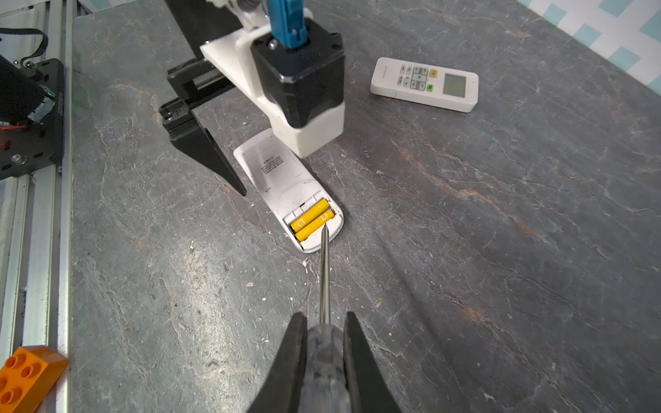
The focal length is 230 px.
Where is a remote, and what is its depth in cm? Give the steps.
Location: (437, 86)
Opposite edges: (373, 75), (477, 94)
Size in the image = √((477 − 373)² + (94 − 75)²) = 106 px
Actual size ≈ 13.1 cm
Distance from the camera = focal length × actual size / size in the image = 230 × 13.1 / 106 = 28.4 cm
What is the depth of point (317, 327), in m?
0.08
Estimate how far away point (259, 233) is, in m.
0.24
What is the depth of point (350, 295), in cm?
21.4
